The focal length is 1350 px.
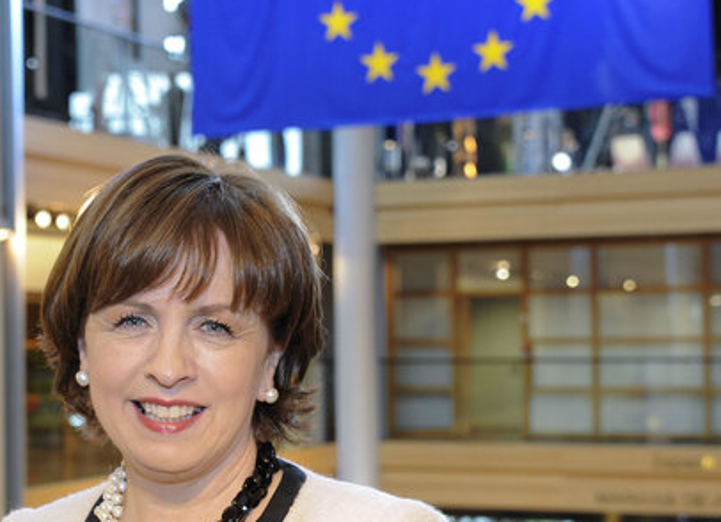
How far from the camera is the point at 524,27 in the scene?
24.1 feet

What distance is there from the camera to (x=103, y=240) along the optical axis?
1577mm

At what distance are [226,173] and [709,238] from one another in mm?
16472

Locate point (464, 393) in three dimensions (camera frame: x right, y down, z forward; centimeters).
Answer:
(127, 162, 1658)

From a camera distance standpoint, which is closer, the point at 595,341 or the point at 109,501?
the point at 109,501

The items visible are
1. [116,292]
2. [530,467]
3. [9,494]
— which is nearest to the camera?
[116,292]

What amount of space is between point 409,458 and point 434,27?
9.96m

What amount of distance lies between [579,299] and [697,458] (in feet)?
11.1

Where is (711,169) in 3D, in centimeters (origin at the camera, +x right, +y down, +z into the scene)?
(419, -109, 1647)

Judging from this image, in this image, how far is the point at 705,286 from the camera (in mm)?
17614

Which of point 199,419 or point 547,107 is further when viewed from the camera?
point 547,107

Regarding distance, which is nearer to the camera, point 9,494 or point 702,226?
point 9,494

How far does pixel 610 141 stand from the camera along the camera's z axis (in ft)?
55.0

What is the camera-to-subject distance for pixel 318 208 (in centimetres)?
1777

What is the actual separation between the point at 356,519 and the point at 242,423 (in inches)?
7.8

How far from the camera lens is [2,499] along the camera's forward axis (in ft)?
34.7

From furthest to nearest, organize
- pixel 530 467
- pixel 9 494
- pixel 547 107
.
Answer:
pixel 530 467
pixel 9 494
pixel 547 107

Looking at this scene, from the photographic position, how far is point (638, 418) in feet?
51.3

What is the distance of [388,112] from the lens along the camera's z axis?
759 centimetres

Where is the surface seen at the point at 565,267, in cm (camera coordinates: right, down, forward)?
(272, 9, 1810)

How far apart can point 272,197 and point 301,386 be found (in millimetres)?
289

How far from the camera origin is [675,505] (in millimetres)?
15415

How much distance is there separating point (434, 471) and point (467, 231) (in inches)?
122
